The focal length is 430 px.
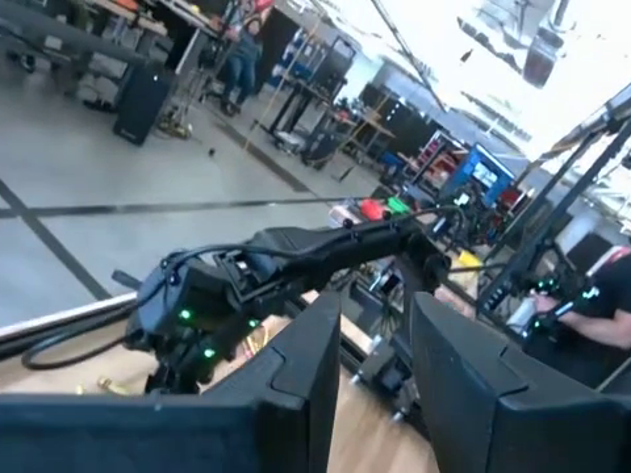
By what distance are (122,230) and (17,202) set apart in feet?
1.625

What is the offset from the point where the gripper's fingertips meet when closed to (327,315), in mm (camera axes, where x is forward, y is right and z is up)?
(-21, -14, 4)

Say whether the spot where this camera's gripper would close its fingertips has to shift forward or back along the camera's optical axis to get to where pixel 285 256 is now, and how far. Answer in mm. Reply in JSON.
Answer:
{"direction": "forward", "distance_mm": 333}

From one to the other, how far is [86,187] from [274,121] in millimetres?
3067

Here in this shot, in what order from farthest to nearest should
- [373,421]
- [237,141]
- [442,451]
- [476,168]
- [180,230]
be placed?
[237,141] > [476,168] > [180,230] > [373,421] > [442,451]

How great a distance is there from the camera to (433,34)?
479.1cm

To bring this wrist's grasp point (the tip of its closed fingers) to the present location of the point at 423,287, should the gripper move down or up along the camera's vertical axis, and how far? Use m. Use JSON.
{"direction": "down", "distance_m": 0.051}

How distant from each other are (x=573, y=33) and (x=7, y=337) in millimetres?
4598

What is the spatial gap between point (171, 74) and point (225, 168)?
113.4cm

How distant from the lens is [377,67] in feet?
16.581

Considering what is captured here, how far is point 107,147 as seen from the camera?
3.185 m

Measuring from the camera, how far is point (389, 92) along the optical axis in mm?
5082

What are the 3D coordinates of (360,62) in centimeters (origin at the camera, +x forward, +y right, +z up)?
(507.8, 55.0, 208.5)

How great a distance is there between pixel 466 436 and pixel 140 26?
401.3cm

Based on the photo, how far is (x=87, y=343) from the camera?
565mm

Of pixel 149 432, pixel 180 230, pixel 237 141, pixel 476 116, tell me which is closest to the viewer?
pixel 149 432

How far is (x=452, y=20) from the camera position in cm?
470.3

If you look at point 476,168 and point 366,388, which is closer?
point 366,388

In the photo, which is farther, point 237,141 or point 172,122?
point 237,141

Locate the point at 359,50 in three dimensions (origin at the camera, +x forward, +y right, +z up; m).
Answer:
(5.055, 0.532, 2.217)

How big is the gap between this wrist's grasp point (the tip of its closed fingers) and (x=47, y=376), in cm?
52.2

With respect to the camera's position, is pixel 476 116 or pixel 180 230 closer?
pixel 180 230

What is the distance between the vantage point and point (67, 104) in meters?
3.398

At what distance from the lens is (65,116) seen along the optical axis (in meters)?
3.198

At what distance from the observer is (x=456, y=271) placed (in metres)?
1.966

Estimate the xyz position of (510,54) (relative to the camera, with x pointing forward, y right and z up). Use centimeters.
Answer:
(456.7, 215.9, 201.2)

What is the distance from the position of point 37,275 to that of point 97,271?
26.7cm
